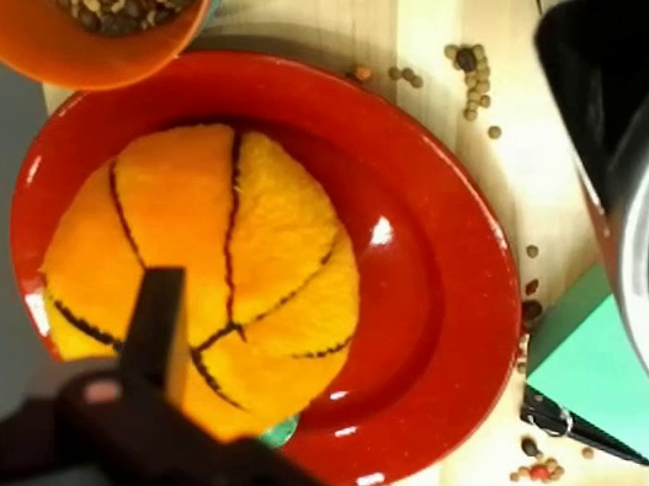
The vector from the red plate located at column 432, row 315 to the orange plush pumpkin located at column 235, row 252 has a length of 13 centimeters.
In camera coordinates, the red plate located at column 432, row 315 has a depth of 44 centimeters.
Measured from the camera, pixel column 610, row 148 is 18 centimeters away.
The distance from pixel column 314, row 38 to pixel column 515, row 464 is 25 centimeters.
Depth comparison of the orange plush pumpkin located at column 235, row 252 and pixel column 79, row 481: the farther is the orange plush pumpkin located at column 235, row 252.
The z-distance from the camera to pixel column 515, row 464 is 49 centimeters.
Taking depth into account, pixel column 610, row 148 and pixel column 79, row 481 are 12 centimeters apart.
